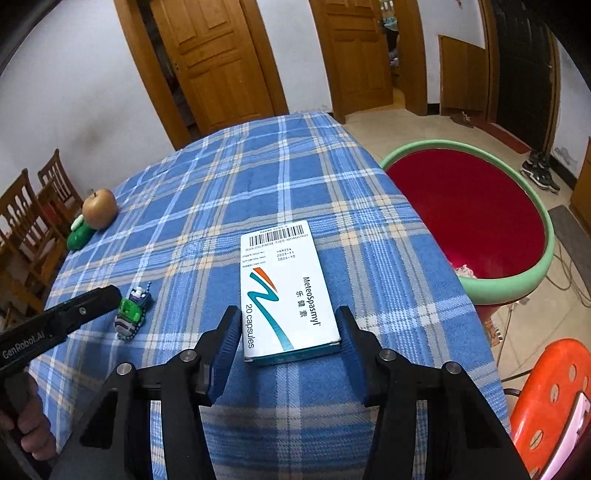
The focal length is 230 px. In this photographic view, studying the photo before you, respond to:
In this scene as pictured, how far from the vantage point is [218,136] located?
1.259 feet

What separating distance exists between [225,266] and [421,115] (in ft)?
7.799

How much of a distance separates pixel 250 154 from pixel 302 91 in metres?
1.589

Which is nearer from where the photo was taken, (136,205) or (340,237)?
(340,237)

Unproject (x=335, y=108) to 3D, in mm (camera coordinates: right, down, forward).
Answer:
(370, -1180, 1575)

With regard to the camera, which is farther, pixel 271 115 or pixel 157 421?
pixel 271 115

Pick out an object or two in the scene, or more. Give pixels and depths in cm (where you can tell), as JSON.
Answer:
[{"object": "blue plaid tablecloth", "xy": [229, 192], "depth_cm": 24.2}, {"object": "orange plastic stool", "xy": [550, 399]}]

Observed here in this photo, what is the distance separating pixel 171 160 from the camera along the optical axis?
0.383 meters

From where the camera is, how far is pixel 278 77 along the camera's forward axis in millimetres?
1326

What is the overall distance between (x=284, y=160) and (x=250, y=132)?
0.154m

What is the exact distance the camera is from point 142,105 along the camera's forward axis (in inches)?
47.85

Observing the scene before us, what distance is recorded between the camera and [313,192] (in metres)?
0.207

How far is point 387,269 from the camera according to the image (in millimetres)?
139

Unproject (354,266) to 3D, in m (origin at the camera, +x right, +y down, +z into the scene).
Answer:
(0.042, 0.009, 0.147)

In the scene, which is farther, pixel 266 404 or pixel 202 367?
pixel 266 404

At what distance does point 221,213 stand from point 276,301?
133 millimetres

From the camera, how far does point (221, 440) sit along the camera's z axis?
0.090 metres

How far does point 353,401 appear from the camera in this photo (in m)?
0.095
